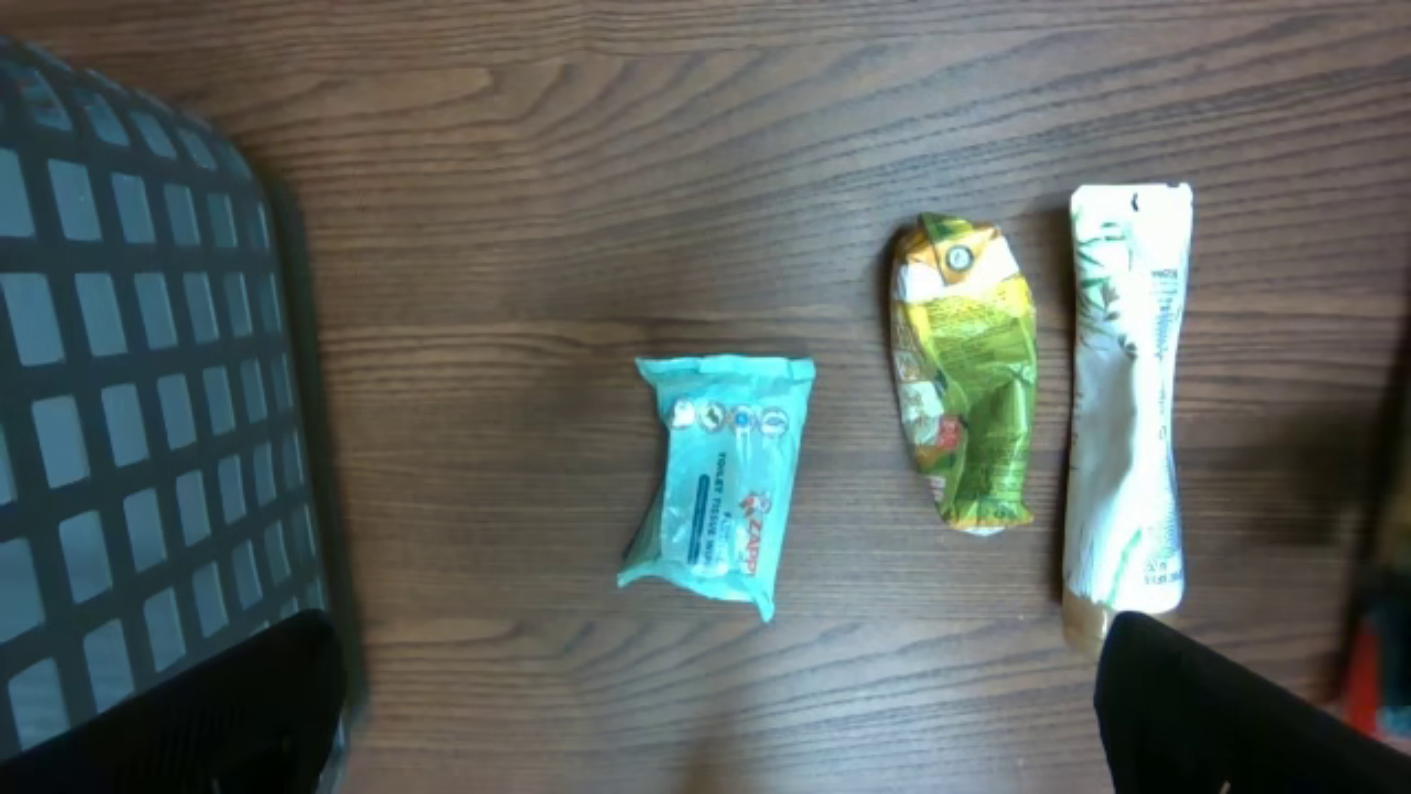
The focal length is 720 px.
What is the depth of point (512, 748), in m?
0.409
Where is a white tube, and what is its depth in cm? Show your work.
Pixel: (1125, 563)
Edge pixels: (1073, 418), (1170, 420)
Span in pixels = sqrt((1170 - 1073)**2 + (420 - 418)**2) = 97 px
Physical span ~ 4.4 cm
Depth = focal length * physical span / span in pixels = 720 * 4.4 / 97 = 32.7 cm
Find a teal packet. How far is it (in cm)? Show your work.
Pixel: (733, 398)
Edge pixels: (705, 597), (727, 355)
Span in pixels = sqrt((727 - 705)**2 + (597 - 355)**2) = 243 px
Physical span ~ 12.6 cm
Depth = focal length * physical span / span in pixels = 720 * 12.6 / 243 = 37.3 cm
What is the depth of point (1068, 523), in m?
0.343
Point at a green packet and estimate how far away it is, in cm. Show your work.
Pixel: (962, 301)
Edge pixels: (958, 220), (972, 533)
Span in pixels = sqrt((972 - 958)**2 + (533 - 220)**2) = 313 px
Physical span ~ 13.1 cm
Depth = focal length * physical span / span in pixels = 720 * 13.1 / 313 = 30.1 cm
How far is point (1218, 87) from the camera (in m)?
0.317
